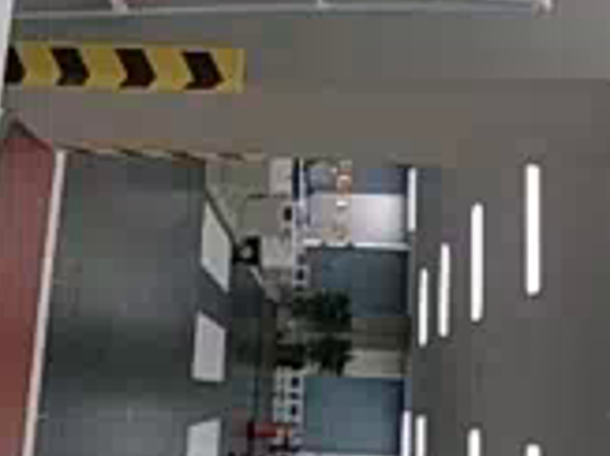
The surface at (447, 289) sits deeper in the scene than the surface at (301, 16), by 8.4 metres.
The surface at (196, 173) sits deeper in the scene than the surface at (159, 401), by 1.2 metres.
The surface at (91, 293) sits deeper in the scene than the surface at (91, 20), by 1.4 metres.
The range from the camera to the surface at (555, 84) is 2.2 metres.
